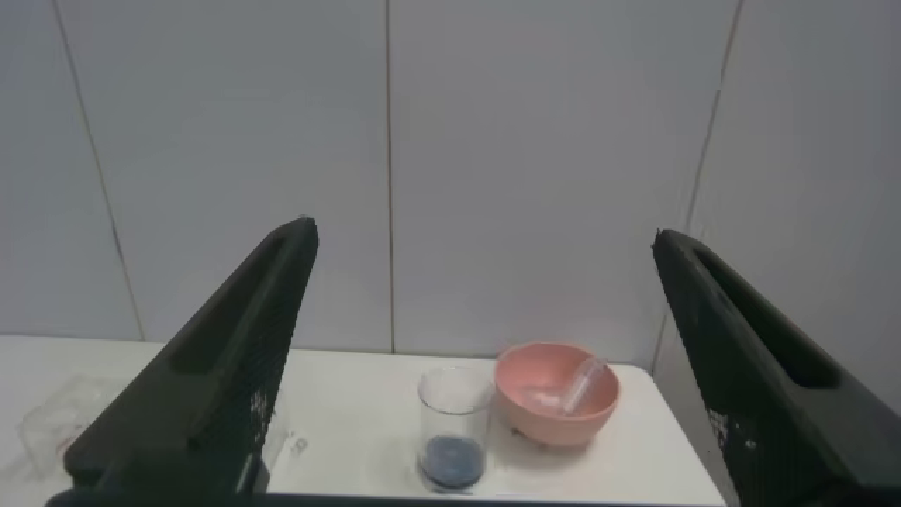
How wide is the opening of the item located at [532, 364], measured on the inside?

About 14.3 centimeters.

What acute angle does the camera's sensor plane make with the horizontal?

About 68 deg.

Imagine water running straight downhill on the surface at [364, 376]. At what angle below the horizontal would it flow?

About 0 deg.

